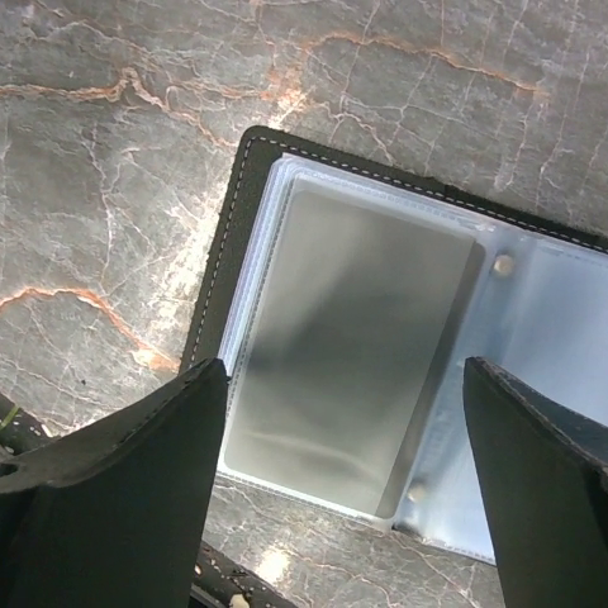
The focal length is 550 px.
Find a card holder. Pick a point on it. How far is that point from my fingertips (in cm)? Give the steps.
Where the fingertips would meet: pixel (345, 369), depth ≈ 14.9 cm
Card holder: pixel (380, 278), depth ≈ 15.6 cm
Forward = object depth - fingertip depth = 15.6 - 14.9 = 0.7 cm
Right of the fingertips ≈ 1.0 cm
Down from the fingertips ≈ -2.5 cm
Total distance = √(forward² + right² + down²) = √(0.7² + 1.0² + (-2.5)²) = 2.8 cm
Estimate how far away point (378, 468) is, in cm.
16.8
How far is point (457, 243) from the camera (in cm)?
15.2
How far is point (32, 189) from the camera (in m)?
0.17
